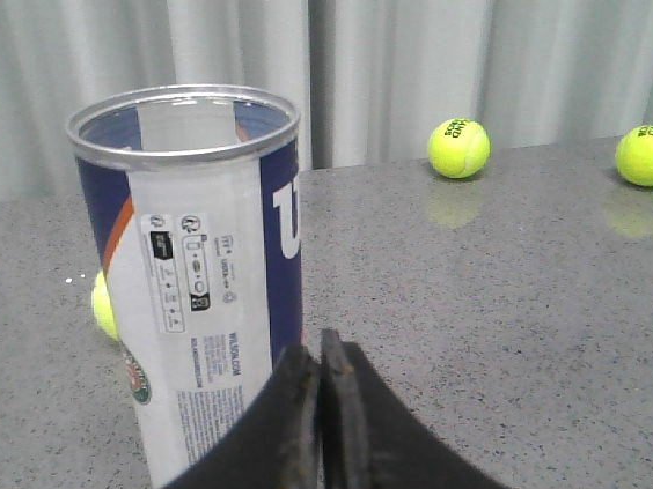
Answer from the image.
Q: With the camera held level facing north, which way from centre lies the tennis ball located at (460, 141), east or west?
(A) east
(B) west
A: A
Q: After a pan to centre the tennis ball that goes twice as far as needed, on which side of centre does the tennis ball end up, right or left?
(A) right
(B) left
A: B
